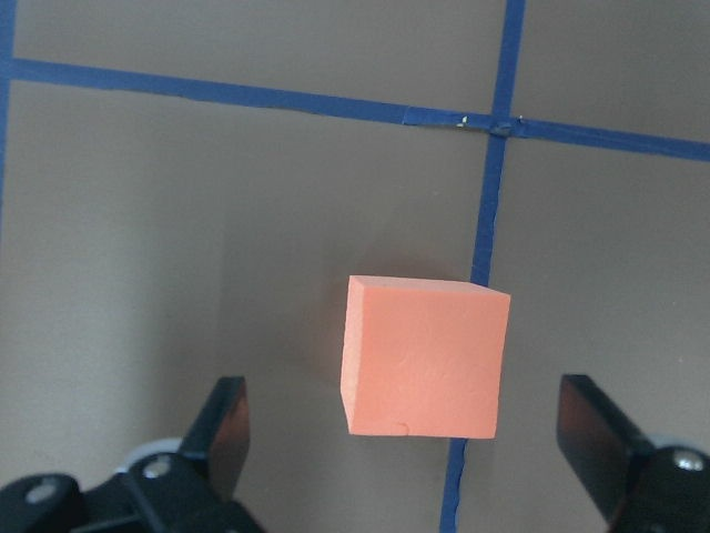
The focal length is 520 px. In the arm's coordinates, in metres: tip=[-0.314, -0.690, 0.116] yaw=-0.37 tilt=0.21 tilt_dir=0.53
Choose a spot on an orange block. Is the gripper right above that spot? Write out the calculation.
Orange block: at (423, 350)
Where the gripper would land: (379, 356)
Error right in the image ≈ 0.019 m
Error up in the image ≈ 0.002 m
Image right, in the arm's axes = (cos(yaw), sin(yaw)) = (cos(-0.37), sin(-0.37)) = (0.932, -0.362)
Image up, in the arm's axes = (-sin(yaw), cos(yaw)) = (0.362, 0.932)
Move = error right × image right + error up × image up = 0.019 × (0.932, -0.362) + 0.002 × (0.362, 0.932) = (0.018, -0.005) m
Target = tip + move = (-0.314, -0.690) + (0.018, -0.005) = (-0.296, -0.695) m
Length of the move = √(0.018² + (-0.005)²) = 0.019 m
Lined up (within 0.02 m)? 0.019 < 0.02, so yes
